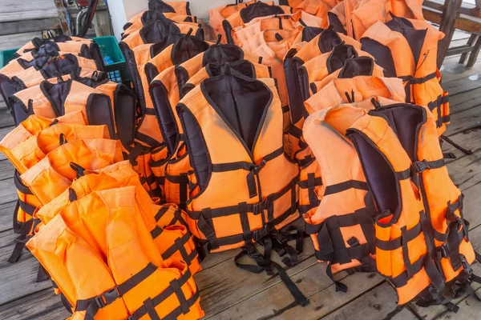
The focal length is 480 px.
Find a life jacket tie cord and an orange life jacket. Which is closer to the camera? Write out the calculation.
Life jacket tie cord: pixel (271, 265), depth ≈ 165.5 cm
Orange life jacket: pixel (422, 207), depth ≈ 142.1 cm
Depths: 142.1 < 165.5
Closer: orange life jacket
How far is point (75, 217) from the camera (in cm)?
127.9
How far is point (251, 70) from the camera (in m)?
1.66
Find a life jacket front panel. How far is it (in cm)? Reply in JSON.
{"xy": [238, 153], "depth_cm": 155.0}
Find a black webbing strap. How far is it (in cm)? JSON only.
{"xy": [113, 293], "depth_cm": 129.6}
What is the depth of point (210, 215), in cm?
160.6
